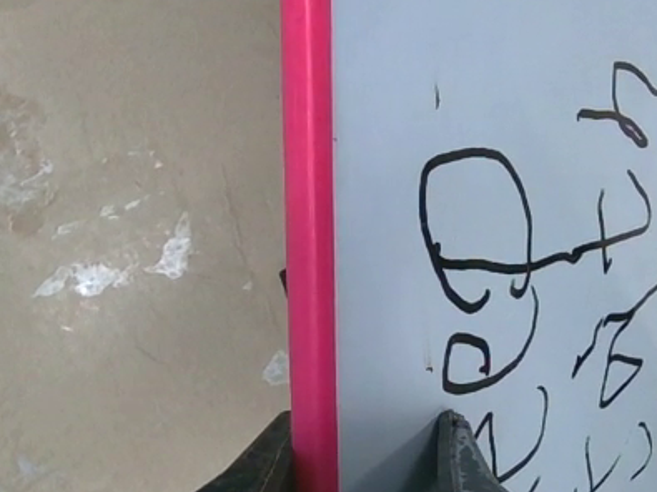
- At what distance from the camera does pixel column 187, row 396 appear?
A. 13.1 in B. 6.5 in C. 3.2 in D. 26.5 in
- A.
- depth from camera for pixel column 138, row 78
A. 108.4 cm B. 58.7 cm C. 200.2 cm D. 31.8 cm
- D.
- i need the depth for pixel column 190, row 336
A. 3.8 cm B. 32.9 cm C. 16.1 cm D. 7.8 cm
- B.
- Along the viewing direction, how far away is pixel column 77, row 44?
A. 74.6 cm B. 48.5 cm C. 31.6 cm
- C.
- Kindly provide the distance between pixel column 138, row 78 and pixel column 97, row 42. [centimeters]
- 2.1 cm
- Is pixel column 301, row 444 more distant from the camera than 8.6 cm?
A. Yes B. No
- A.
